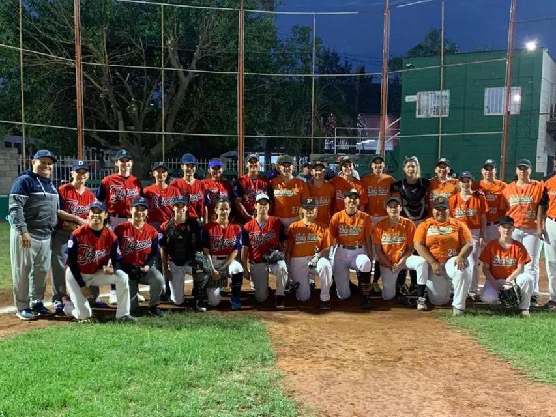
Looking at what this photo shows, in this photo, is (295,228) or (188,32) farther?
(188,32)

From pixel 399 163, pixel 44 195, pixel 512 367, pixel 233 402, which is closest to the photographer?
pixel 233 402

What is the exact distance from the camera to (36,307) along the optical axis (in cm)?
551

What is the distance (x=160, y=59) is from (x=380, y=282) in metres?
15.7

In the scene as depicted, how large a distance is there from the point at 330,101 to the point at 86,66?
42.3ft

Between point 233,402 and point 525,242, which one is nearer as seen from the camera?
point 233,402

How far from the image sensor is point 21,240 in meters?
5.20

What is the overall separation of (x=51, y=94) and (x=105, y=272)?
54.4 feet

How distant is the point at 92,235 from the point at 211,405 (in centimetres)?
284

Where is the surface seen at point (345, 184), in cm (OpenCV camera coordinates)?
(96, -35, 691)

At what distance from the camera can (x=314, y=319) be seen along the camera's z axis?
5467 mm

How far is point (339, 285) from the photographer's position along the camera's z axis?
6.43 m

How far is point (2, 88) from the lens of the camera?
20421 millimetres

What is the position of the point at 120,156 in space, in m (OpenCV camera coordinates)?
(-1.98, -0.65, 6.17)

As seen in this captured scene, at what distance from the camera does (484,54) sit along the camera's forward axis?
63.7ft

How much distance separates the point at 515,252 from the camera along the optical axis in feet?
18.9

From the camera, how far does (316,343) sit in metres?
4.54

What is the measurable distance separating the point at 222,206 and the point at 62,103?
1642 centimetres

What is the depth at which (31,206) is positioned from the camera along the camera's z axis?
17.5 ft

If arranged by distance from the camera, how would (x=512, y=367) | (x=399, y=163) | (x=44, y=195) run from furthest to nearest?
(x=399, y=163), (x=44, y=195), (x=512, y=367)

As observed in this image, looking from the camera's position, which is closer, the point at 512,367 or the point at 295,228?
the point at 512,367

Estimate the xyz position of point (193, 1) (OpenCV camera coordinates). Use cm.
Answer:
(-318, -783, 1840)

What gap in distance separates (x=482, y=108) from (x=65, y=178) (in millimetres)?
16709
